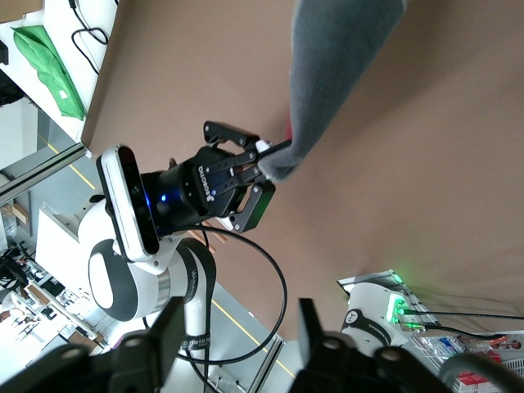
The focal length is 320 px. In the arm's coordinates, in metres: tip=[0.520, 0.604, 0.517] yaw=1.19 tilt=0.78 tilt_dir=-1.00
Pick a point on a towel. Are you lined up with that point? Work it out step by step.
Towel: at (327, 74)
Going straight down, the gripper lands at: (414, 46)
Error right in the picture: about -0.043 m
Error up in the picture: about 0.043 m (measured in the arm's xy plane; from this camera angle, the point appears below the landing spot)
Picture right, in the arm's axes = (cos(yaw), sin(yaw)) = (cos(1.19), sin(1.19)) = (0.372, 0.928)
Picture up, in the arm's axes = (-sin(yaw), cos(yaw)) = (-0.928, 0.372)
Move = error right * picture right + error up * picture up = -0.043 * (0.372, 0.928) + 0.043 * (-0.928, 0.372) = (-0.056, -0.024) m
Target = tip + move = (0.520, 0.604) + (-0.056, -0.024) = (0.464, 0.580) m
Distance to move = sqrt((-0.056)^2 + (-0.024)^2) = 0.061 m
Lined up (within 0.02 m)? 0.061 >= 0.02, so no
